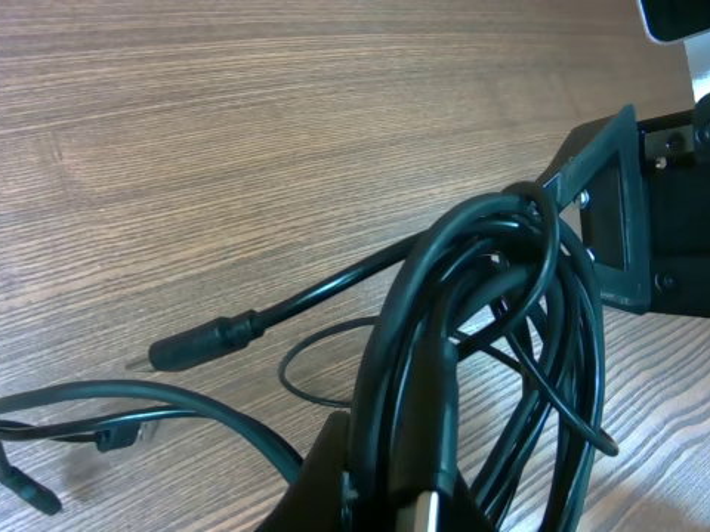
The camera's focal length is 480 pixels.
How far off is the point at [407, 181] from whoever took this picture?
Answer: In camera coordinates, the point at [407, 181] has a depth of 35.6 cm.
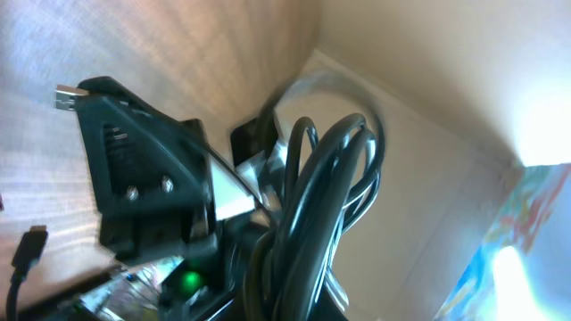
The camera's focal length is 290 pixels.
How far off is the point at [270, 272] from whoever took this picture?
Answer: In camera coordinates, the point at [270, 272] has a depth of 7.4 cm.
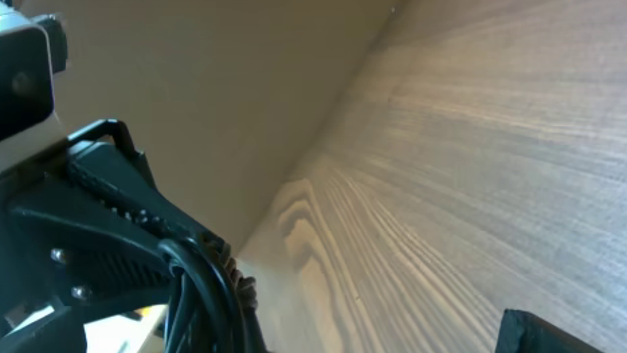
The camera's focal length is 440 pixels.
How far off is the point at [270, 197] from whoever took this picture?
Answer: In camera coordinates, the point at [270, 197] has a depth of 91.7 cm.
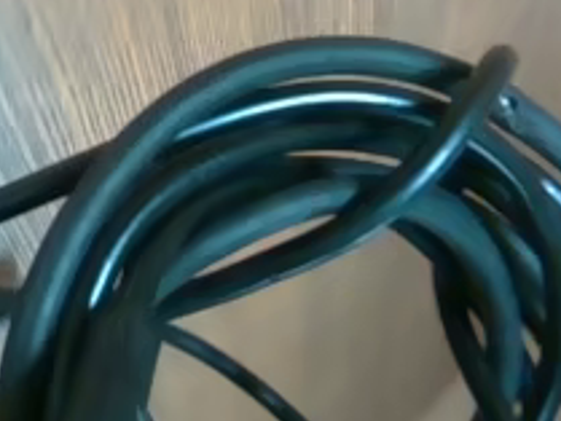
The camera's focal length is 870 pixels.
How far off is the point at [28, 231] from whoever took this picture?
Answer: In camera coordinates, the point at [28, 231] has a depth of 27.5 cm.
